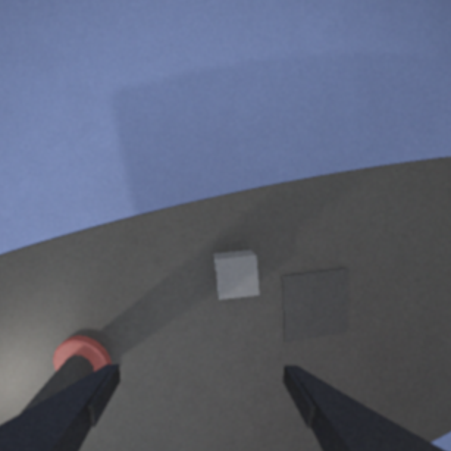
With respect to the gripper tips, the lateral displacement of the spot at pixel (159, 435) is 7.1 centimetres left.
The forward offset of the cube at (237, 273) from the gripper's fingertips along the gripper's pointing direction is 25.1 centimetres.
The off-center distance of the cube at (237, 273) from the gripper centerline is 4.1 centimetres right.
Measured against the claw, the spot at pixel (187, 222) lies left.
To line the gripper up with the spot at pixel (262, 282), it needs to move 8.1 centimetres right.
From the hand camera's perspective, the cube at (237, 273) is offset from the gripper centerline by 1.2 centimetres up.
